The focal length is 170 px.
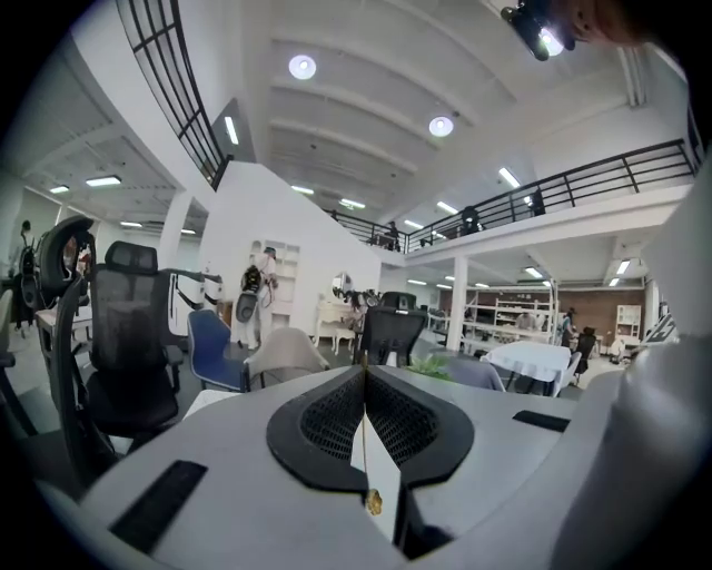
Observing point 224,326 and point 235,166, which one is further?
point 235,166

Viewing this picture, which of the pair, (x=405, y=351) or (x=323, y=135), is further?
(x=323, y=135)

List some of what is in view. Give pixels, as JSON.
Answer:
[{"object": "thin gold spoon", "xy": [374, 504]}]

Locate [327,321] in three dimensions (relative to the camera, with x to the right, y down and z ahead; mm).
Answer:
(-588, 683, 3079)

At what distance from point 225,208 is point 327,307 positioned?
2.805 metres

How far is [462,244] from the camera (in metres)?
3.670

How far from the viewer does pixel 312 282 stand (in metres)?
3.178

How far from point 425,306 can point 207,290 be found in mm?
7615

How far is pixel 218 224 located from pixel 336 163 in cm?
466.3

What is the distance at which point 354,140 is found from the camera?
4.376m

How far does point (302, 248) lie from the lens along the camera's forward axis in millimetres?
3136

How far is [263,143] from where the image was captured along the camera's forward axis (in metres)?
3.772

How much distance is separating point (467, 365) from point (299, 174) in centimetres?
764.0

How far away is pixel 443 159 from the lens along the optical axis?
4454 mm

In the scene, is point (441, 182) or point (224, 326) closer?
point (224, 326)

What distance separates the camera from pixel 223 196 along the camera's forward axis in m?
2.560

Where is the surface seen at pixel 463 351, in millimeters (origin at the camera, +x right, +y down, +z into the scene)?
(2713, 1734, 3815)

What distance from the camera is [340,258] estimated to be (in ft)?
11.548
